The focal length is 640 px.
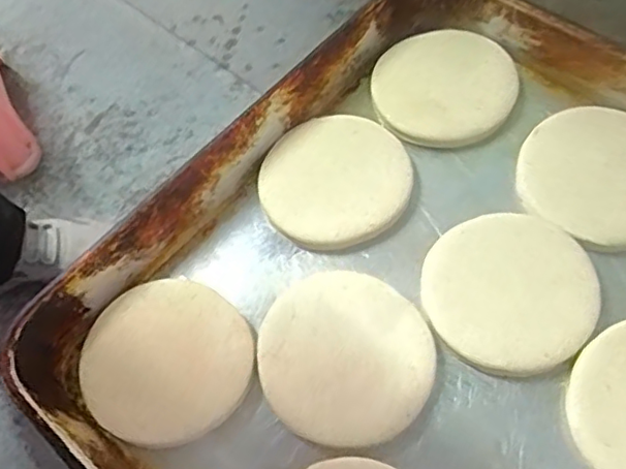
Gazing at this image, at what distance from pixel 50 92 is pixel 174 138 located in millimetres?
293

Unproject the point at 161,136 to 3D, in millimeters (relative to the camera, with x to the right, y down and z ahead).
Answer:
(-267, -173, 1122)

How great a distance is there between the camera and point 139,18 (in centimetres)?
130.7

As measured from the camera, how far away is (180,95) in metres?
1.17

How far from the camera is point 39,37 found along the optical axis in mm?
1318

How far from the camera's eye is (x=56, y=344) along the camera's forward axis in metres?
0.39

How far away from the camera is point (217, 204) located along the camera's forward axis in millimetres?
431

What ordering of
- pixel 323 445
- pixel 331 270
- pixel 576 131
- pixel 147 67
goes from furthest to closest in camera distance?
pixel 147 67 → pixel 576 131 → pixel 331 270 → pixel 323 445

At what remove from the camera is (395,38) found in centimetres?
48.7

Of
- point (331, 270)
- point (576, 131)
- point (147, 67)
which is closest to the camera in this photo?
point (331, 270)

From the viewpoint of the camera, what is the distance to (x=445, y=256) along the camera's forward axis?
395 mm

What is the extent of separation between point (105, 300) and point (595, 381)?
288 mm

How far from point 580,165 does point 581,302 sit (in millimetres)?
100

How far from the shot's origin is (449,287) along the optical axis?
381 mm

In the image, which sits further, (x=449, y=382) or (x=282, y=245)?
(x=282, y=245)

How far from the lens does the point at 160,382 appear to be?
36.1 cm

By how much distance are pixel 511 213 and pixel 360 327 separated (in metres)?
0.13

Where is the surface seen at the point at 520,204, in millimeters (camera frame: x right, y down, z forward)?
(135, -20, 414)

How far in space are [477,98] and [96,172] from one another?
80.1cm

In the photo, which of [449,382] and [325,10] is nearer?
[449,382]

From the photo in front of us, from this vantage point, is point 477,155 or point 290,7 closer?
point 477,155

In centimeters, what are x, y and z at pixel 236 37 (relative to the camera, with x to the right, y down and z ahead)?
(-15.0, -38.3, 123.6)

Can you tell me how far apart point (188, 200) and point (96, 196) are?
0.71m
